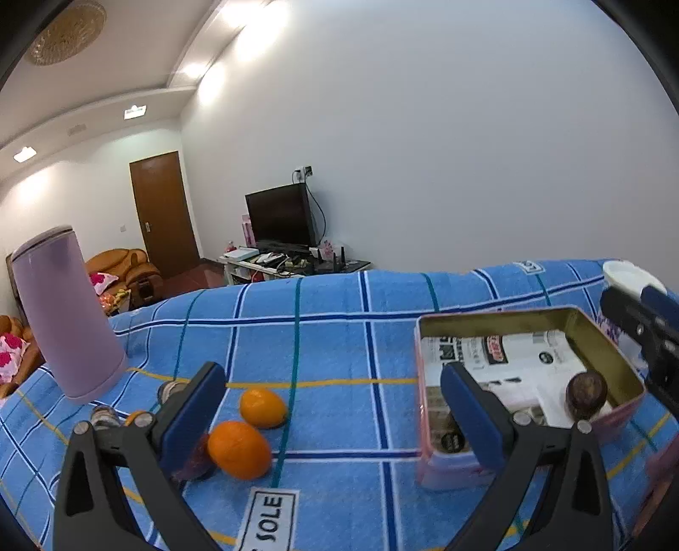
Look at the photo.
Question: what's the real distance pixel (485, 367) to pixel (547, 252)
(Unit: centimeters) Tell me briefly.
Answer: About 105.2 centimeters apart.

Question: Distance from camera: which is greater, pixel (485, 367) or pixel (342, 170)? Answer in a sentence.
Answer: Pixel (342, 170) sits farther back.

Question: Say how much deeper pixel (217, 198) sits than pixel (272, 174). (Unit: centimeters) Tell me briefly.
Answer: Just about 91.9 centimeters.

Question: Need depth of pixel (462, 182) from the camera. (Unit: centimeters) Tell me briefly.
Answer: Estimated at 103.5 centimeters.

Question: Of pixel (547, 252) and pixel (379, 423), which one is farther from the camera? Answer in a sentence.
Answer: Pixel (547, 252), it's more distant.

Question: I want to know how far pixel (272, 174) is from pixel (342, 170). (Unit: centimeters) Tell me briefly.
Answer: 78.0 centimeters or so.

